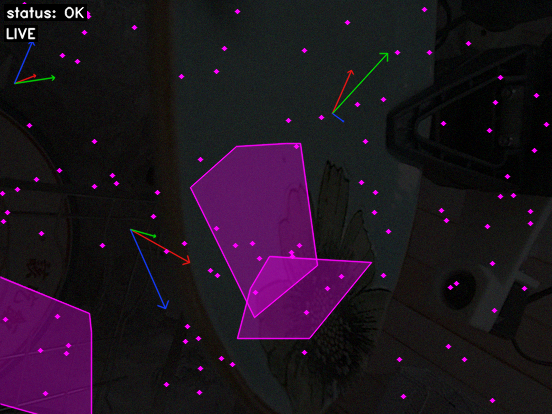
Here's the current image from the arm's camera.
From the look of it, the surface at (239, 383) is 98mm from the camera.
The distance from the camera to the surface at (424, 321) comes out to 722mm.
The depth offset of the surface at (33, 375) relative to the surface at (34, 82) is 66mm.
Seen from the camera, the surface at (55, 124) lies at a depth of 289mm.
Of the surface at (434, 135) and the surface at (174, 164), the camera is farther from the surface at (434, 135).
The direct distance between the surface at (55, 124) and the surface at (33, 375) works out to 183mm.
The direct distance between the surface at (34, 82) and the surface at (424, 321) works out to 624mm.
